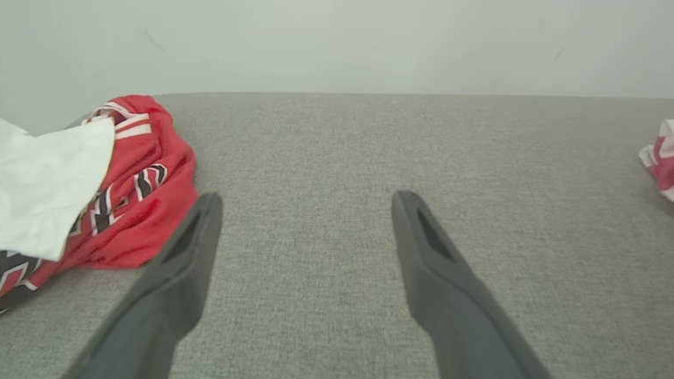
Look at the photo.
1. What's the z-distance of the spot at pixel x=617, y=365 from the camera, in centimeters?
The depth is 19.4 cm.
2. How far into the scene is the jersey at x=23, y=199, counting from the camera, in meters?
The camera is 0.216 m from the jersey at x=23, y=199.
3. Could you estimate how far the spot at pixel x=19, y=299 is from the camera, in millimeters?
Roughly 214 mm from the viewpoint.
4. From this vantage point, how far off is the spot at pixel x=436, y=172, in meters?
Somewhere near 0.311 m.
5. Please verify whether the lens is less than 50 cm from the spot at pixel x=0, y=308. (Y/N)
Y.
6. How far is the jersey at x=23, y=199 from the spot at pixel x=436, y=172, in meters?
roughly 0.261 m
